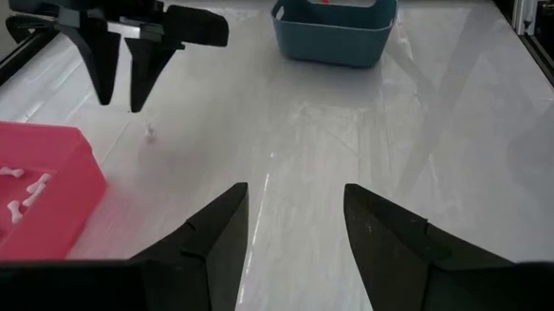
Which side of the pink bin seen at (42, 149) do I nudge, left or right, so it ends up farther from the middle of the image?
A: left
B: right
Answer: B: right
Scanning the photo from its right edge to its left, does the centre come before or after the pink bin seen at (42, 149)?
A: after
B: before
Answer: B: before
